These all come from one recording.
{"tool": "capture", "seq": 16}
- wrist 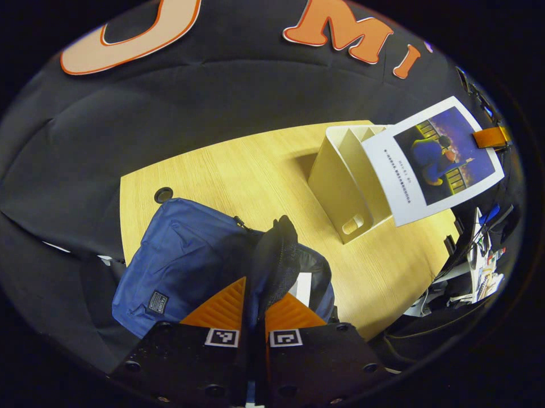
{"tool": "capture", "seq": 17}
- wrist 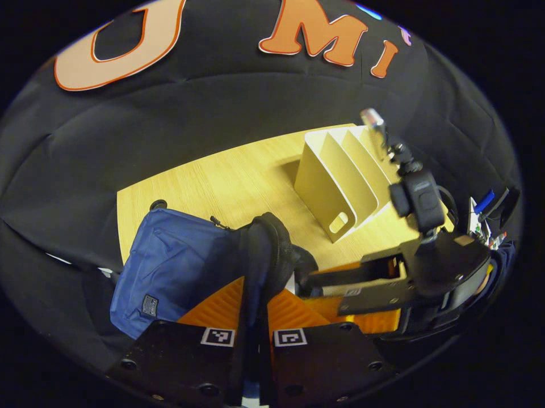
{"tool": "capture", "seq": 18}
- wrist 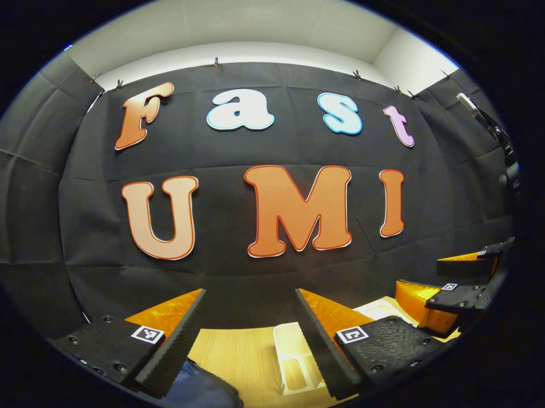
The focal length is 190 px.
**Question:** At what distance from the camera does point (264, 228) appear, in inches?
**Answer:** 21.1 in

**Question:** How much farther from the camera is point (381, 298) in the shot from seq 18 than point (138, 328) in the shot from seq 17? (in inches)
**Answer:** 17.4 in

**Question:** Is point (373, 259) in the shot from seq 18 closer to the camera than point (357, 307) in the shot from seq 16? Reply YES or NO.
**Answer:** NO

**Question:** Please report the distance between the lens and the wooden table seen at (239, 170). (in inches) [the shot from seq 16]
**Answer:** 19.6 in

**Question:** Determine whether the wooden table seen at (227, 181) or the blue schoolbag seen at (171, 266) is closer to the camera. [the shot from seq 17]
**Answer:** the blue schoolbag

